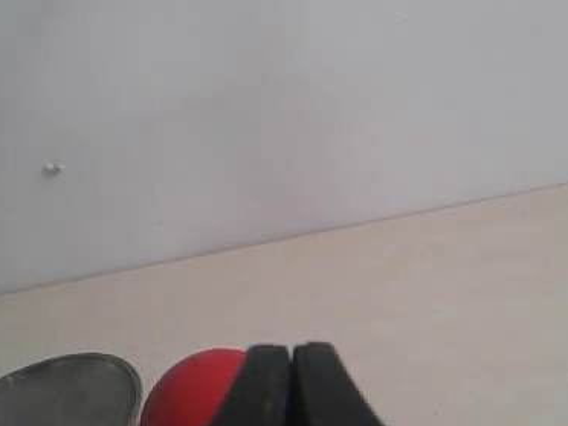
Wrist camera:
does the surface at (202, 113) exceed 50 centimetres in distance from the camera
Yes.
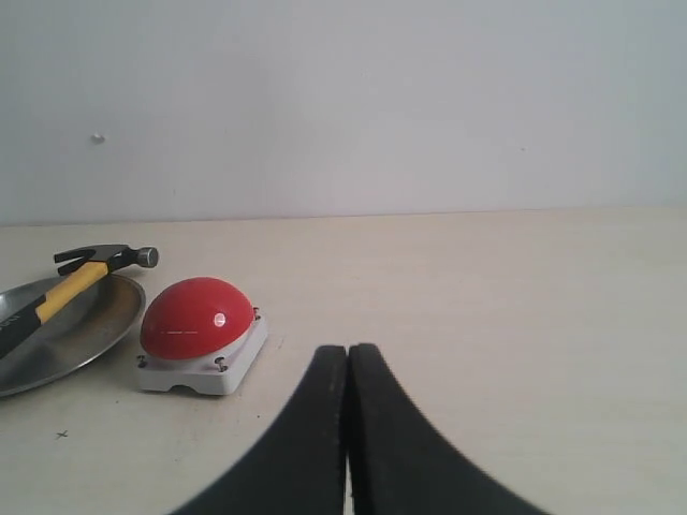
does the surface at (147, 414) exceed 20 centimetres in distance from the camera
Yes.
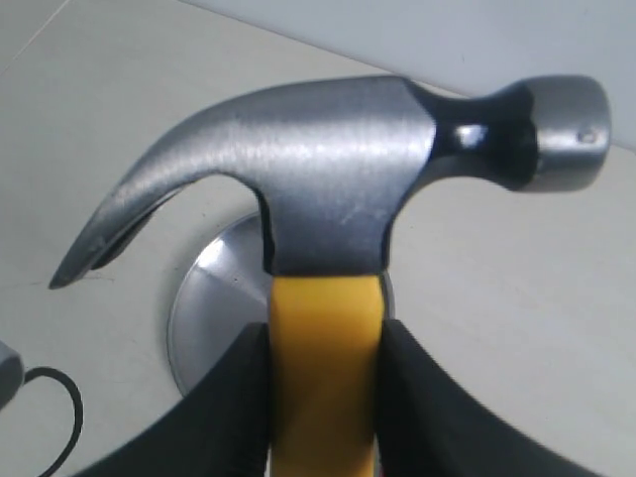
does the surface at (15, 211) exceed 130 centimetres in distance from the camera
No.
